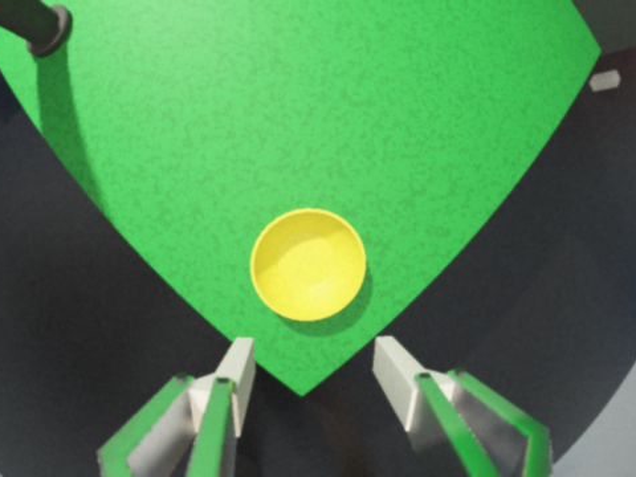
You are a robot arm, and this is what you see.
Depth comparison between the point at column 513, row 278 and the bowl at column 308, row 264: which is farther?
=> The point at column 513, row 278.
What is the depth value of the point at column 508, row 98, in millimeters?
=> 387 mm.
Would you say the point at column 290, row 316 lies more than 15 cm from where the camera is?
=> Yep.
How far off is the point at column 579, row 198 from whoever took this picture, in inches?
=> 61.5 in.
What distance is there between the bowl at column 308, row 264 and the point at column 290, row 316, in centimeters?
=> 6.8 cm.
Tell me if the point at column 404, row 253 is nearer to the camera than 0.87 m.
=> Yep.
